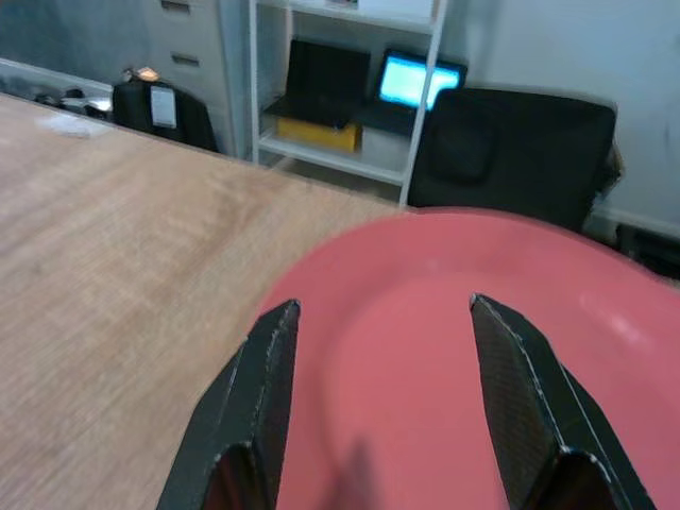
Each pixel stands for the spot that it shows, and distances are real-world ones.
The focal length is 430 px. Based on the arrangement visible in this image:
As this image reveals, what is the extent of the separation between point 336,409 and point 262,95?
4.349 ft

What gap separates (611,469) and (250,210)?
9.33 inches

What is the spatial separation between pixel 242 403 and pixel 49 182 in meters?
0.284

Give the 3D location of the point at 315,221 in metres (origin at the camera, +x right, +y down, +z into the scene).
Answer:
(-0.018, -0.020, 0.266)

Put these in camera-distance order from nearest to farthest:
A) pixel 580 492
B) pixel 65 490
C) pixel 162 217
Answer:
pixel 580 492 → pixel 65 490 → pixel 162 217

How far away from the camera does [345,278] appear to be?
0.693 ft

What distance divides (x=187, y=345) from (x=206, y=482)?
0.452 ft

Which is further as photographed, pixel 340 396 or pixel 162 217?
pixel 162 217

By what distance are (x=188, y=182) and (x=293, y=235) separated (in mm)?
93

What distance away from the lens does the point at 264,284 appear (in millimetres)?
220

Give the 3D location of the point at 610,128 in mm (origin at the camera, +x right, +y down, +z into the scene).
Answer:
(597, -285, 969)

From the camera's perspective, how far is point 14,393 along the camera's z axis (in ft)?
0.548

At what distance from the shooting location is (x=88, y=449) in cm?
15.2

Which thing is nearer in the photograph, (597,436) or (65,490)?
(597,436)

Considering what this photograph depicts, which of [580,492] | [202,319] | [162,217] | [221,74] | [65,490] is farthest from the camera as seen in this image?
[221,74]

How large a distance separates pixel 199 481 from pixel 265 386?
0.057ft

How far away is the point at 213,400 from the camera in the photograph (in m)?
0.072

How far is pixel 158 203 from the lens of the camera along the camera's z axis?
0.271 metres

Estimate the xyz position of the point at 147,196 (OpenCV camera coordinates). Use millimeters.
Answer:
(-126, -38, 276)

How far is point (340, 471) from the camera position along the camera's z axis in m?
0.146

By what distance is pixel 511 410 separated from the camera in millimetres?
82

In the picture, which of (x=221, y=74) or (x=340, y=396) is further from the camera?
(x=221, y=74)

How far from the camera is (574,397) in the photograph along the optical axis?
0.237ft
